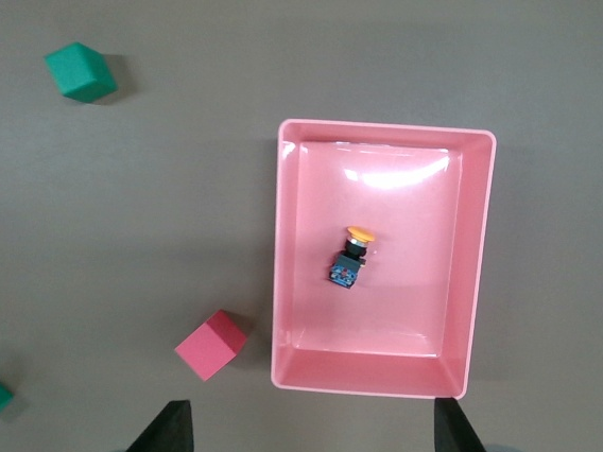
Input: For an arm entering from the left edge of the camera's view, which of the red cube at x=212, y=344 or the green cube at x=80, y=72 is first in line?
Output: The green cube
Input: Keeping the red cube at x=212, y=344 visible while masking the button at x=349, y=258, from which side of the image should a card slide in: right or left?
Output: Right
Input: Does hugging the right side of the frame give more or less clearance from the green cube at x=80, y=72 than hugging the left side?
Output: More
Input: If the arm's fingers were set just wide enough for the pink bin at x=477, y=266, would they be too wide for the red cube at x=212, y=344?
Output: Yes
Input: A hand reaching in from which edge of the photo is more likely to knock the pink bin at x=477, y=266, left or right?
Output: Right
